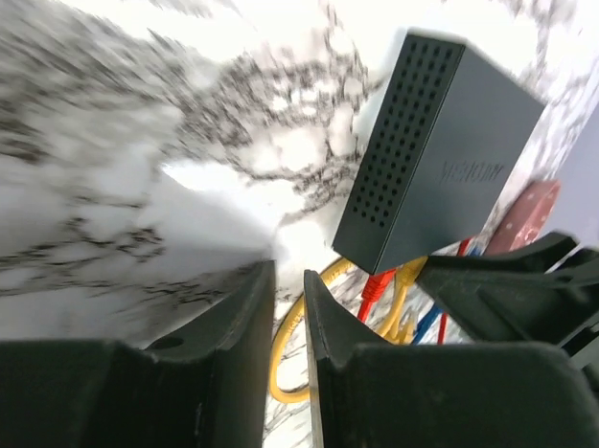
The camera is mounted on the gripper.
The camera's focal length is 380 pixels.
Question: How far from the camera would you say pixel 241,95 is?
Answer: 10.6 centimetres

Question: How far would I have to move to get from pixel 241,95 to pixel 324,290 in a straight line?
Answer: 6.3 centimetres

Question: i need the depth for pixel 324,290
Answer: 11.7 centimetres

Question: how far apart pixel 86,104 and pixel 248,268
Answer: 8.2 centimetres

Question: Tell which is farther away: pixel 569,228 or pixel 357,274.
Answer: pixel 569,228

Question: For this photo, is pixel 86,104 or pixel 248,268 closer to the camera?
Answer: pixel 86,104

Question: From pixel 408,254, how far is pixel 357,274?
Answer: 4.0 centimetres

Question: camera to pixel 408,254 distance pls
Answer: 18.8 centimetres

